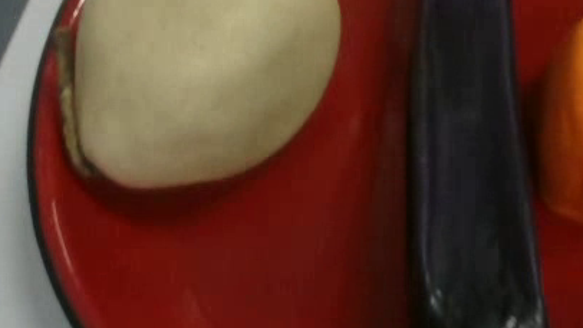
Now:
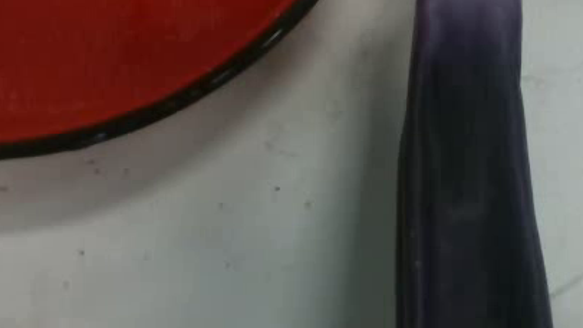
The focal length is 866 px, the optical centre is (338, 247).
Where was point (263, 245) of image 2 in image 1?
out of view
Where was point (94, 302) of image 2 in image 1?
out of view
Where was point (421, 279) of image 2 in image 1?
moved
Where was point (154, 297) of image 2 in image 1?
out of view
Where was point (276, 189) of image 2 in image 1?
out of view
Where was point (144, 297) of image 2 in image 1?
out of view
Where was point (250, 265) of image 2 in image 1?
out of view
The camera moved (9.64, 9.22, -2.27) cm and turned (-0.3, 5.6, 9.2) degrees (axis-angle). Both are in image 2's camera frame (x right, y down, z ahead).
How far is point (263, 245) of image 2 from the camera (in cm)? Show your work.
Same point in image 1: out of view, so can't triangulate
Estimated depth ~ 27.0 cm
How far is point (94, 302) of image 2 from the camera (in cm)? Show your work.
Same point in image 1: out of view, so can't triangulate
Estimated depth ~ 26.9 cm
